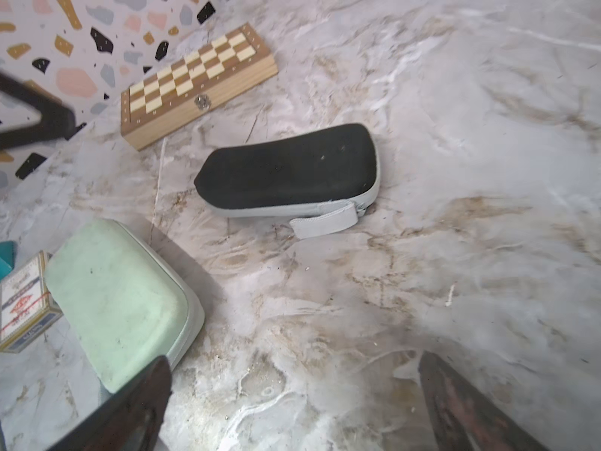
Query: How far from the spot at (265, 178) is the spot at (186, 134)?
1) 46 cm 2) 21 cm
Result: 2
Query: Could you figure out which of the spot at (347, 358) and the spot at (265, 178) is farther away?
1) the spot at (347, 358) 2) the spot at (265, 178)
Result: 2
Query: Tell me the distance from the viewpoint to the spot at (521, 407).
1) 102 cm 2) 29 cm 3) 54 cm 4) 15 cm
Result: 4
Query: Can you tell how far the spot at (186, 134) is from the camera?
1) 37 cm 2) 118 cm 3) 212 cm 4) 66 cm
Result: 1
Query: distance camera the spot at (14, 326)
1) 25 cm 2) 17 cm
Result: 1
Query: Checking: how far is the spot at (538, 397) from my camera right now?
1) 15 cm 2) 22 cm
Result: 1
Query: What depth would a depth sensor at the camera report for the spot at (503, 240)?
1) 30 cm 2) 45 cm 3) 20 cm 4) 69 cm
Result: 3
